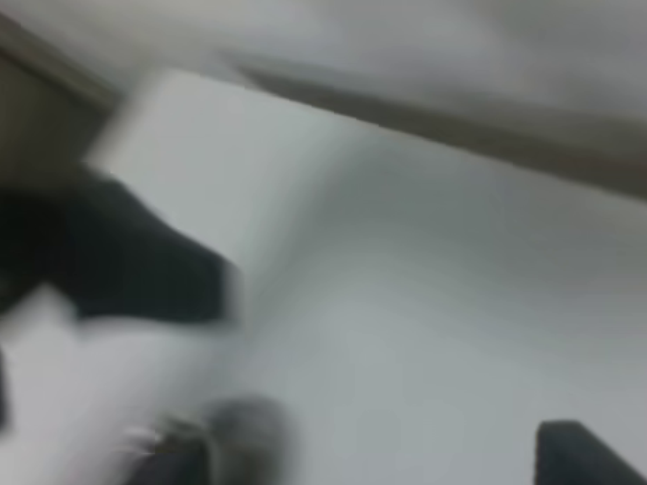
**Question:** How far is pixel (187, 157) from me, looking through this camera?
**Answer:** 63.7 cm

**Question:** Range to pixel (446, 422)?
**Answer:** 35.0 cm

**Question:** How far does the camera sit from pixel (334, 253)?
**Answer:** 45.8 cm

